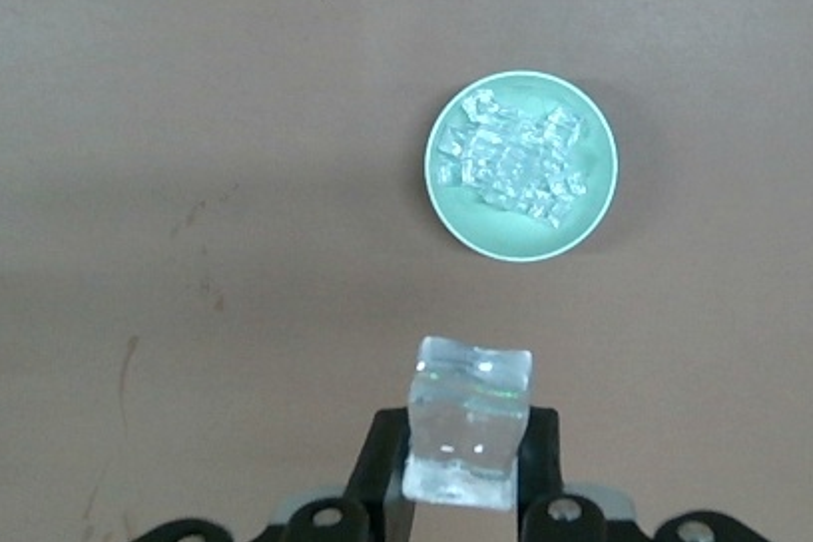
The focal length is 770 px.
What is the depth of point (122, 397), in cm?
61.4
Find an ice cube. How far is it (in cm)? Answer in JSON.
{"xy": [473, 391], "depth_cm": 14.7}
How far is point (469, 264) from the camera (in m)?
0.60
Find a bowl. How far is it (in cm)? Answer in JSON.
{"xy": [503, 236], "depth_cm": 57.0}
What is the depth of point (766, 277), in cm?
60.5
